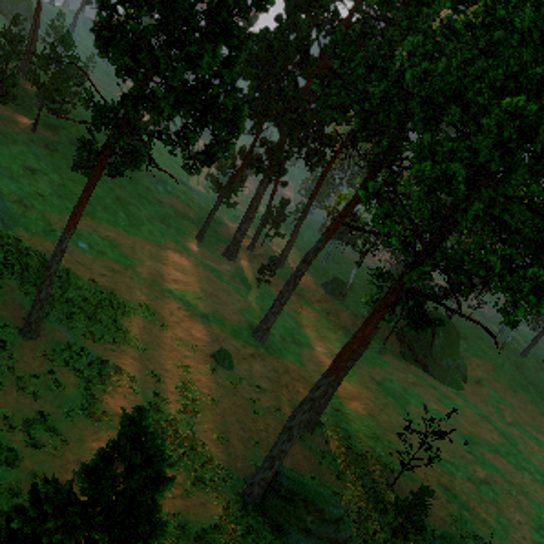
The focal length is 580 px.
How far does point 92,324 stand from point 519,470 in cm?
3590

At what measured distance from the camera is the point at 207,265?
170 ft

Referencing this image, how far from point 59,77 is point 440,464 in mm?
42670

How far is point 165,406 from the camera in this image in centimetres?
3020

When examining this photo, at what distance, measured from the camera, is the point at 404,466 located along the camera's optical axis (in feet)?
117

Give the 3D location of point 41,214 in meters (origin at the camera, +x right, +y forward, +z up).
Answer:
(-16.69, 40.33, 4.06)

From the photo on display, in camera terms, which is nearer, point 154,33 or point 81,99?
point 81,99

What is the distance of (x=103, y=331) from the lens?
109ft

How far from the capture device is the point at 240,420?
33.9 metres

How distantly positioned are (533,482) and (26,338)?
40099 millimetres

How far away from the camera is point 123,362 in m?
31.7

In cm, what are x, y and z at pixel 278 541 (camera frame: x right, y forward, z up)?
(17, 2635, -1243)

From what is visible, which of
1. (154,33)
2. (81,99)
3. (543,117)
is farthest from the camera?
(154,33)

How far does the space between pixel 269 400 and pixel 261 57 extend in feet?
97.4

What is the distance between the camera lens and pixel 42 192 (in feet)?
142

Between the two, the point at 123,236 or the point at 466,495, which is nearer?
the point at 466,495

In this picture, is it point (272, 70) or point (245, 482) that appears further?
point (272, 70)

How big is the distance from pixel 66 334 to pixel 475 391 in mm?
44967

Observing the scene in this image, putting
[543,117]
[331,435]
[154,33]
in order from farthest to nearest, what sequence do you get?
[331,435] → [154,33] → [543,117]

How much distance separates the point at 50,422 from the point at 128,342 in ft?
31.9

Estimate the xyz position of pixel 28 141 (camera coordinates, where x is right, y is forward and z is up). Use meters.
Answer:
(-20.87, 48.02, 11.00)

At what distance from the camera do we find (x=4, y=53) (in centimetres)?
4270

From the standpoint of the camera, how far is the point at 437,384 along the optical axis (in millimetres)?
57884
